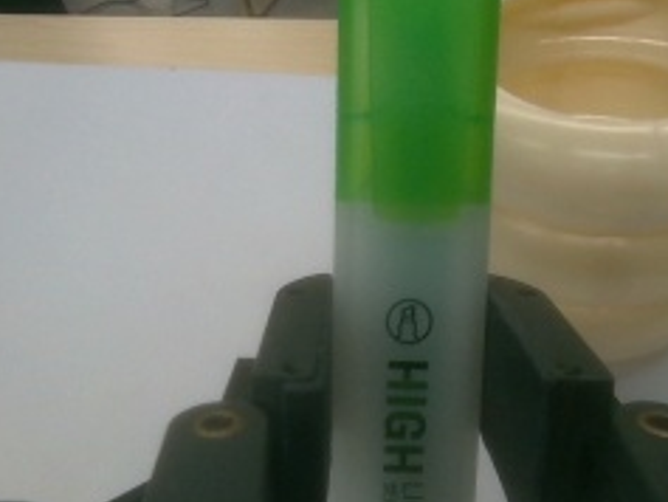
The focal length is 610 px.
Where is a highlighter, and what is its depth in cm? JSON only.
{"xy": [418, 38], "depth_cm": 8.0}
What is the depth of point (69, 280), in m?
0.279
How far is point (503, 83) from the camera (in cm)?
20.9
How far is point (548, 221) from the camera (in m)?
0.166
